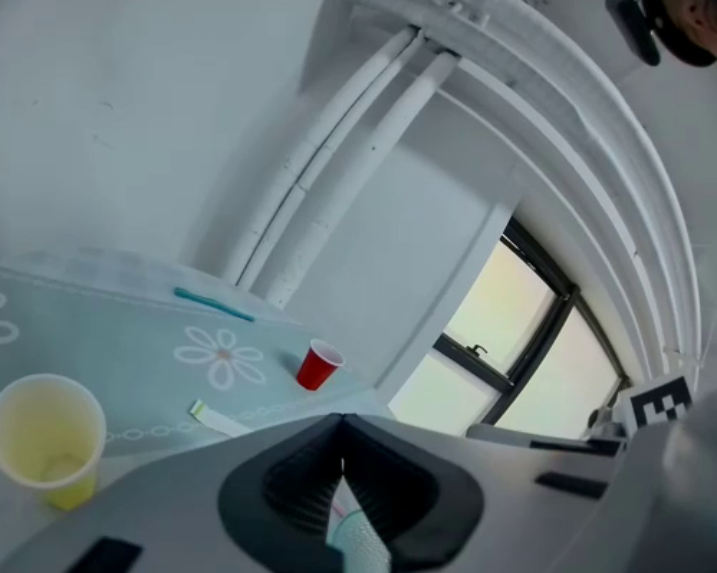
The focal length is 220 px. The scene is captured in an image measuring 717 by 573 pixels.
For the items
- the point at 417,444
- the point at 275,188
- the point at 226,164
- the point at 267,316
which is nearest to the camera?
the point at 417,444

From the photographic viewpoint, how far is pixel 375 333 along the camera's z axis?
0.932 meters

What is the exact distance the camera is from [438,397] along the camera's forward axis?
1.299 metres

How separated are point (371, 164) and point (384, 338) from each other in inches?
26.89

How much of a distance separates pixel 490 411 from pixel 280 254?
5.629ft

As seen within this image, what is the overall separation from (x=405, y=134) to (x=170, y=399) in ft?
3.778

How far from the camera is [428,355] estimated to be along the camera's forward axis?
126.1 centimetres

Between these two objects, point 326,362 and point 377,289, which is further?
point 377,289

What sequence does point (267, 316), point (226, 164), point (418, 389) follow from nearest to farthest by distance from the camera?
point (267, 316)
point (226, 164)
point (418, 389)

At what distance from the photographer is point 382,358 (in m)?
0.950

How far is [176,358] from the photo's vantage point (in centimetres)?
22.6

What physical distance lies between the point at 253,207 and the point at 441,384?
1.411 metres

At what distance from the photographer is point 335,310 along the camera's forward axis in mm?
902

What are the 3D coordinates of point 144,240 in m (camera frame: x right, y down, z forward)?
(-0.705, -0.177, 0.528)

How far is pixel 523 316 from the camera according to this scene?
134.7 cm

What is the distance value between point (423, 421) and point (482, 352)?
0.617 meters

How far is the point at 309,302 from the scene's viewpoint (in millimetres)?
886

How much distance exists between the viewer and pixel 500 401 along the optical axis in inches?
51.84

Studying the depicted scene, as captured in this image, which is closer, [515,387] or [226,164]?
[226,164]

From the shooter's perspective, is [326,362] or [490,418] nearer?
[326,362]

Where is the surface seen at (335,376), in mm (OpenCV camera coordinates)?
(-52, 213, 479)

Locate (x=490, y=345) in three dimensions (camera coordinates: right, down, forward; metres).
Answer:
(0.908, 0.381, 1.348)

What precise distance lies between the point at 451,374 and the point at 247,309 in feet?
4.211
